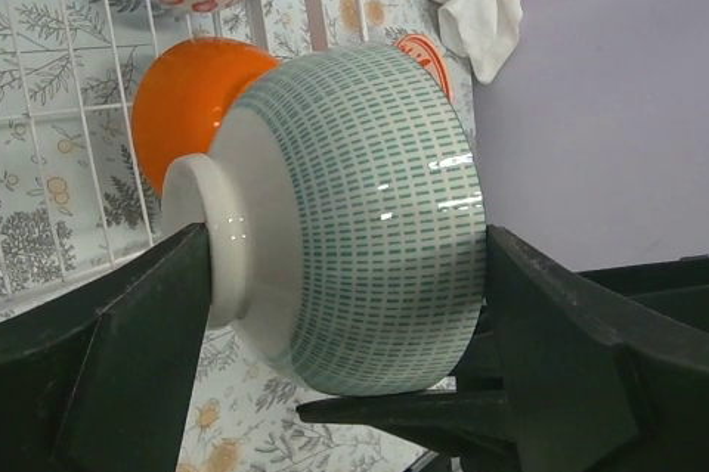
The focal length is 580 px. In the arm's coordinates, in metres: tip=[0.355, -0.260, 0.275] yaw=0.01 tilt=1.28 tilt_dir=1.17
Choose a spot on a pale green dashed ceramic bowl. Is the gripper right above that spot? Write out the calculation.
Pale green dashed ceramic bowl: at (336, 192)
Going straight down, the gripper lands at: (346, 238)
Offset right in the picture ≈ -0.013 m
Offset up in the picture ≈ 0.010 m
Picture right, in the arm's axes = (cos(yaw), sin(yaw)) = (cos(0.01), sin(0.01)) = (1.000, 0.010)
Picture up, in the arm's axes = (-sin(yaw), cos(yaw)) = (-0.010, 1.000)
Move = offset right × picture right + offset up × picture up = -0.013 × (1.000, 0.010) + 0.010 × (-0.010, 1.000) = (-0.013, 0.010) m
New position = tip + move = (0.355, -0.260) + (-0.013, 0.010) = (0.342, -0.250) m
Length of the move = √((-0.013)² + 0.010²) = 0.016 m
Lined up (within 0.02 m)? 0.016 < 0.02, so yes
